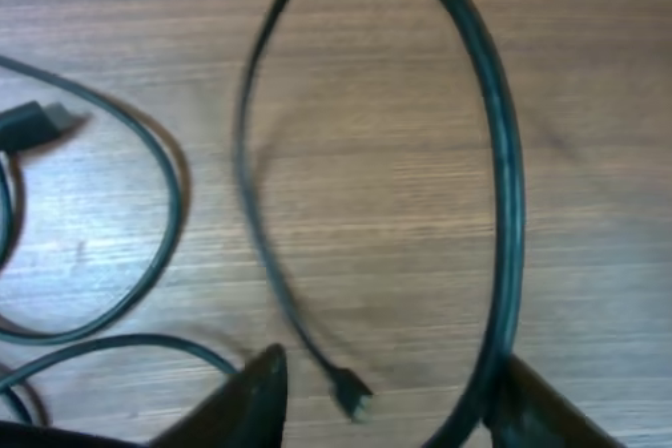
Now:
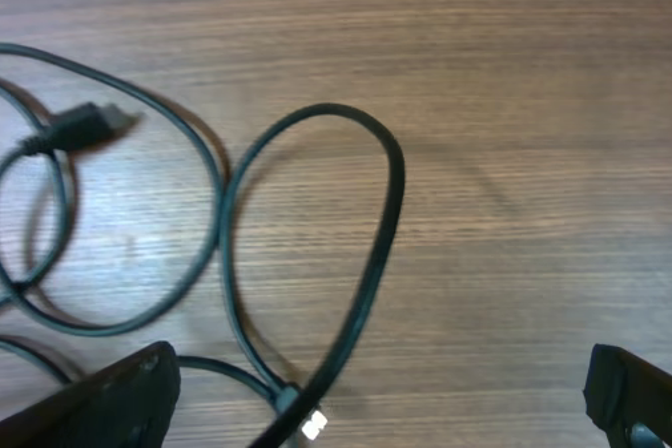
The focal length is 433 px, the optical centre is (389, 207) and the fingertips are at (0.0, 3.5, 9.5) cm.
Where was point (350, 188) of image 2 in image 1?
[308, 188]
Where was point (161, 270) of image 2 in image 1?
[113, 275]
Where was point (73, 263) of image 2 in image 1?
[18, 270]
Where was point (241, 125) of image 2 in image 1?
[196, 126]
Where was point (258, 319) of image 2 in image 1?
[216, 322]
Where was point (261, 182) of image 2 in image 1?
[217, 184]
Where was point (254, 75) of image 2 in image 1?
[209, 75]
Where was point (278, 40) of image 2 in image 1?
[233, 40]
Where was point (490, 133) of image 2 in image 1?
[443, 133]
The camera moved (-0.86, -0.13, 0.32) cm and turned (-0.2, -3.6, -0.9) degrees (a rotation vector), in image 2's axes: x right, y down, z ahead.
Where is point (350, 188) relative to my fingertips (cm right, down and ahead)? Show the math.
Same point in image 1: (308, 188)
Lens distortion: small
Corrected for the turn = (308, 188) rotated by (0.2, 3.6, 0.9) degrees = (336, 186)
Shift in x = 336 − 350 = -14 px
Pixels from centre = 336 − 389 = -53 px
Depth = (focal length × move right − pixels from centre × move ahead) / shift = (433 × (-0.86) − (-53) × 0.32) / (-14) = (-372.38 − (-16.96)) / (-14) = -355.42 / (-14) = 25.4 cm
Right of the camera = (x − centre x) × depth / focal length = (350 − 389) × 25.4 / 433 = -2.3 cm
Down from the camera = (y − centre y) × depth / focal length = (188 − 207) × 25.4 / 433 = -1.1 cm
From the fingertips = (right, down, depth) − fingertips = (-2.3, -1.1, 25.4) − (0.0, 3.5, 9.5) = (-2.3, -4.6, 15.9) cm
Between the fingers? no
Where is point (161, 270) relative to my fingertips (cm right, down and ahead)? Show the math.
Same point in image 1: (113, 275)
Lens distortion: small
Corrected for the turn = (113, 275) rotated by (0.2, 3.6, 0.9) degrees = (149, 267)
Shift in x = 149 − 161 = -12 px
Pixels from centre = 149 − 389 = -240 px
Depth = (focal length × move right − pixels from centre × move ahead) / shift = (433 × (-0.86) − (-240) × 0.32) / (-12) = (-372.38 − (-76.8)) / (-12) = -295.58 / (-12) = 24.6 cm
Right of the camera = (x − centre x) × depth / focal length = (161 − 389) × 24.6 / 433 = -13.0 cm
Down from the camera = (y − centre y) × depth / focal length = (270 − 207) × 24.6 / 433 = 3.6 cm
From the fingertips = (right, down, depth) − fingertips = (-13.0, 3.6, 24.6) − (0.0, 3.5, 9.5) = (-13.0, 0.1, 15.1) cm
Between the fingers? no
